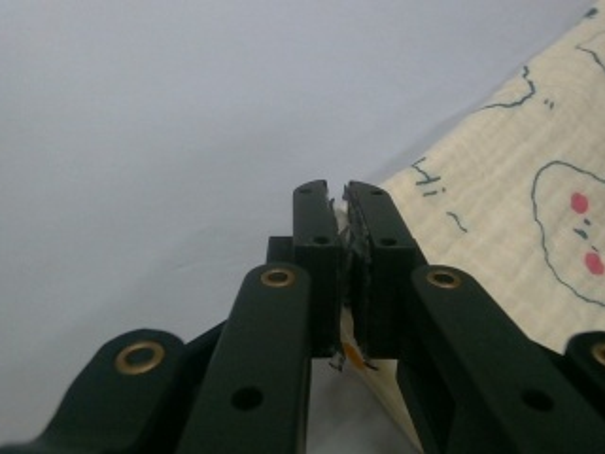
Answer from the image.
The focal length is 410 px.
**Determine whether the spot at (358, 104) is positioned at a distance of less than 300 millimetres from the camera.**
yes

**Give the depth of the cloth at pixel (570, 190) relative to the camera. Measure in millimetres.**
The camera is 155 millimetres from the cloth at pixel (570, 190).

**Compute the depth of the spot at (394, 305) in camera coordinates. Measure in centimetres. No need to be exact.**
I'd estimate 8 centimetres.

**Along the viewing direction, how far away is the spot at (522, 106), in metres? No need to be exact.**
I'd estimate 0.17 metres.

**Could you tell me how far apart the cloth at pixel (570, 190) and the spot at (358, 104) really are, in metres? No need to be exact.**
Somewhere around 0.09 metres.

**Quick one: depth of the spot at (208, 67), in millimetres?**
Depth: 172 millimetres.

